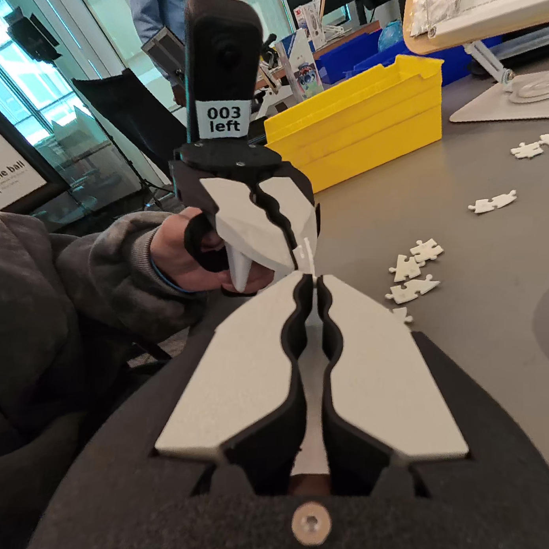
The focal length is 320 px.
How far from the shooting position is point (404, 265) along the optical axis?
0.301 metres

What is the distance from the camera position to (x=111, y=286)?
349 millimetres

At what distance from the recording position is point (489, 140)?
16.62 inches

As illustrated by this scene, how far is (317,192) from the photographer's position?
1.796 ft

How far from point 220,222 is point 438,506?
165 mm

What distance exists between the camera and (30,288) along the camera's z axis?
323mm

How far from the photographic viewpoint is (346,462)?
0.221ft

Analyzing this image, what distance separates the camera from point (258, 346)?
88 millimetres

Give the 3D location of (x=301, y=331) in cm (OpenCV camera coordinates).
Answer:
(1.0, 1.9, 10.0)

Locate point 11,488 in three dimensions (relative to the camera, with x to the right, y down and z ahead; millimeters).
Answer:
(-175, 147, 230)

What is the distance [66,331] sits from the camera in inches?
13.55

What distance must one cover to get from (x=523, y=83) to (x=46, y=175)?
0.824m

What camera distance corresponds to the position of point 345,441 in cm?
6.5

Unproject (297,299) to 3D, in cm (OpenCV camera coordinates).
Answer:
(0.9, 0.9, 10.8)
